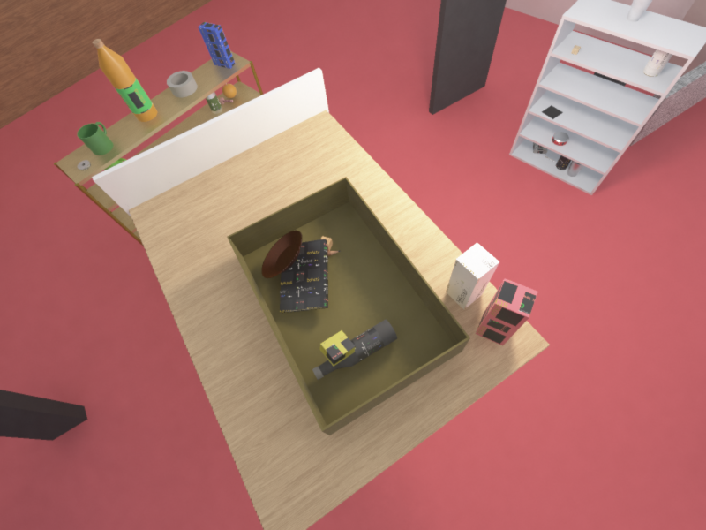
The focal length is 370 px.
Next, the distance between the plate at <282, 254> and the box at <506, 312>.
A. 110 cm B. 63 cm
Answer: B. 63 cm
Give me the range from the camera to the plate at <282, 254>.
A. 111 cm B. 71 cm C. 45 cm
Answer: A. 111 cm
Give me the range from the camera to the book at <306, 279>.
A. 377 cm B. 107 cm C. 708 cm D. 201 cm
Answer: B. 107 cm
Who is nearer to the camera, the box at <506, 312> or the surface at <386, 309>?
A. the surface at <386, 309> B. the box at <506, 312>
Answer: B. the box at <506, 312>
